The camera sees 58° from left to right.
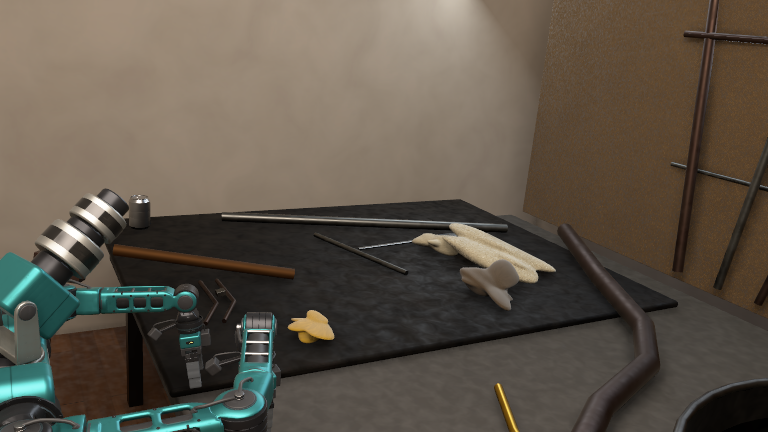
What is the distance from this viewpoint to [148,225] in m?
3.058

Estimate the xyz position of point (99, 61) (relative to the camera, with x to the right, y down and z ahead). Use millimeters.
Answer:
(-1369, -743, 3333)

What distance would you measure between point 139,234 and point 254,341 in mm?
1897

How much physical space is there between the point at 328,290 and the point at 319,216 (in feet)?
2.659

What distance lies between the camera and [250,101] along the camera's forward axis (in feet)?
12.281

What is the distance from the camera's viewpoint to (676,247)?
3025mm

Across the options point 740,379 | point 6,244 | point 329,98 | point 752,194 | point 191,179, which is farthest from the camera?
point 329,98

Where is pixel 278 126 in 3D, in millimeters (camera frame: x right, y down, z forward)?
(-588, -499, 3860)

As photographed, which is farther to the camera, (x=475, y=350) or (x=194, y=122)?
(x=194, y=122)

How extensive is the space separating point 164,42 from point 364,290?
1749 millimetres

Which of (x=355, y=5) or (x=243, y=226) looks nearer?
(x=243, y=226)

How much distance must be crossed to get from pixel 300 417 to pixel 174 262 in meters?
0.962

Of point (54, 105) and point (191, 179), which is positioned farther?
point (191, 179)

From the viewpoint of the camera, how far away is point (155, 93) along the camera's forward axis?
349.8 centimetres

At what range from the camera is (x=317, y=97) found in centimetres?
392.1

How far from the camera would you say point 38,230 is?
11.225 feet

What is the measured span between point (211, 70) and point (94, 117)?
62.4cm

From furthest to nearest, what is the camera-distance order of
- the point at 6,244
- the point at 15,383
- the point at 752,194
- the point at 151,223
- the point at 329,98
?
the point at 329,98 → the point at 6,244 → the point at 151,223 → the point at 752,194 → the point at 15,383

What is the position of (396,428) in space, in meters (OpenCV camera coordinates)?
(0.033, 0.553, 1.803)

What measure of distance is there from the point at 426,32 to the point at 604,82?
1179mm

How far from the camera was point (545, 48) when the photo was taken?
459.2 centimetres

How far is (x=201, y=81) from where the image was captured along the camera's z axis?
3.589 m

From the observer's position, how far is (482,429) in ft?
6.014
